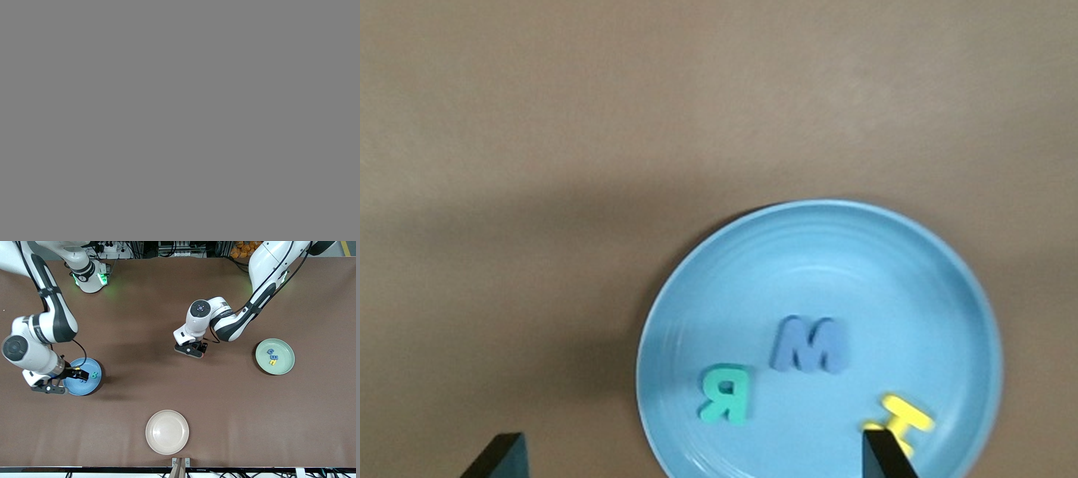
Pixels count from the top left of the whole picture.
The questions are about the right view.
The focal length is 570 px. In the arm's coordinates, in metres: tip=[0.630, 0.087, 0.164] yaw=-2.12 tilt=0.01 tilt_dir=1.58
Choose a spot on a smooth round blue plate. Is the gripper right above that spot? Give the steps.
Smooth round blue plate: pixel (952, 318)
Going straight down, the gripper lands at: (714, 305)
Gap right in the image ≈ 0.132 m
Gap up in the image ≈ -0.009 m
Image right, in the arm's axes = (cos(yaw), sin(yaw)) = (cos(-2.12), sin(-2.12)) = (-0.522, -0.853)
Image up, in the arm's axes = (-sin(yaw), cos(yaw)) = (0.853, -0.522)
Move = gap right × image right + gap up × image up = 0.132 × (-0.522, -0.853) + (-0.009) × (0.853, -0.522) = (-0.077, -0.108) m
New position = tip + move = (0.630, 0.087) + (-0.077, -0.108) = (0.553, -0.021) m
Length of the move = √((-0.077)² + (-0.108)²) = 0.133 m
Lined up (within 0.02 m)? 0.133 ≥ 0.02, so no
